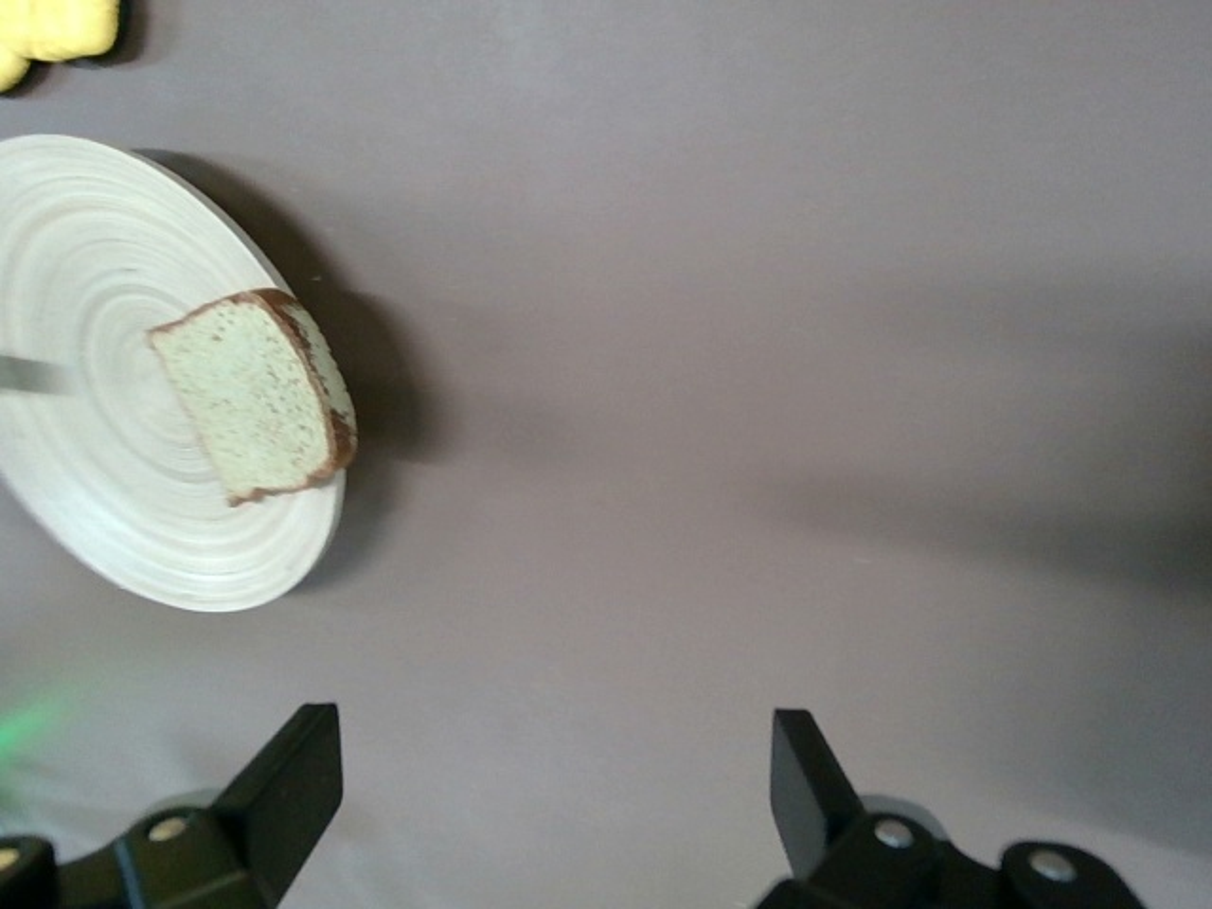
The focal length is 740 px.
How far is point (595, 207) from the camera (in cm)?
35.1
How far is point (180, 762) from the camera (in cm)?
65.2
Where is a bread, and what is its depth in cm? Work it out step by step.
Location: (250, 391)
Endpoints: (217, 302), (310, 486)
Apparent size = √((310 − 217)² + (486 − 302)²) = 206 px
True size ≈ 10.6 cm
Distance from the camera = focal length × true size / apparent size = 740 × 10.6 / 206 = 38.1 cm
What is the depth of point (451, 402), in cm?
41.9
